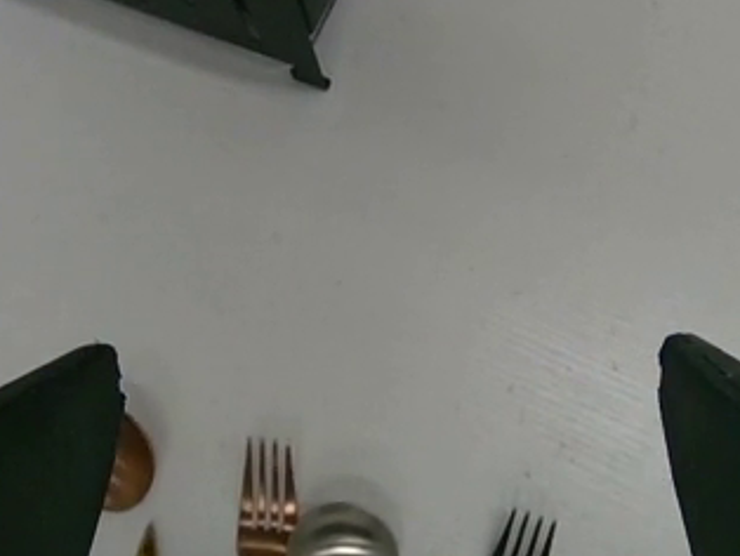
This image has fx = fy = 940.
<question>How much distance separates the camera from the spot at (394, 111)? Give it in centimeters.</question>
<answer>~46.7 centimeters.</answer>
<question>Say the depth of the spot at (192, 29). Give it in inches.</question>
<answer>~18.3 inches.</answer>
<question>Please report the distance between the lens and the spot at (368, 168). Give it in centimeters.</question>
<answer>~46.2 centimeters.</answer>
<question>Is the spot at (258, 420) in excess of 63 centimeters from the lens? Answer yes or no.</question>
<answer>No.</answer>
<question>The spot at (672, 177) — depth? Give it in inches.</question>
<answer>~17.6 inches.</answer>
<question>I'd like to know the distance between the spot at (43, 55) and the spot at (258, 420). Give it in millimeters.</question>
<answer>~224 millimeters.</answer>
